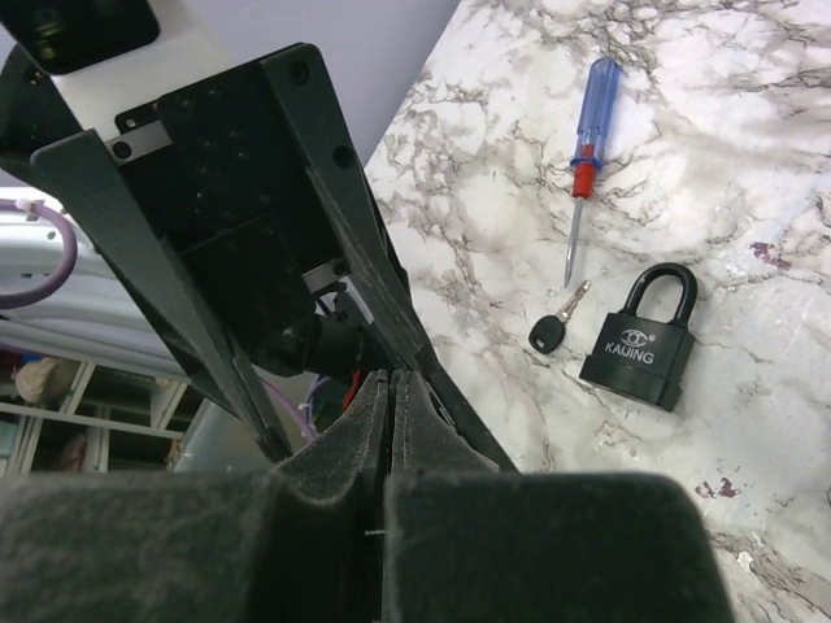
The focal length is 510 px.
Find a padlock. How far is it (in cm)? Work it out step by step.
Pixel: (639, 357)
Edge pixels: (625, 395), (677, 264)
Apparent size = sqrt((677 - 625)^2 + (395 - 264)^2) = 141 px
Actual size ≈ 8.8 cm
Distance from the camera = focal length * actual size / apparent size = 510 * 8.8 / 141 = 31.8 cm
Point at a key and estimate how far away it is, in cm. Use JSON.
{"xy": [547, 336], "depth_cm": 37.9}
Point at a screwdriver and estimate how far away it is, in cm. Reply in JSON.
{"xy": [601, 87], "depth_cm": 39.7}
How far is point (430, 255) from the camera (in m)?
0.531
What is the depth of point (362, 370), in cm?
54.8
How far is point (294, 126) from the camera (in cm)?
17.5
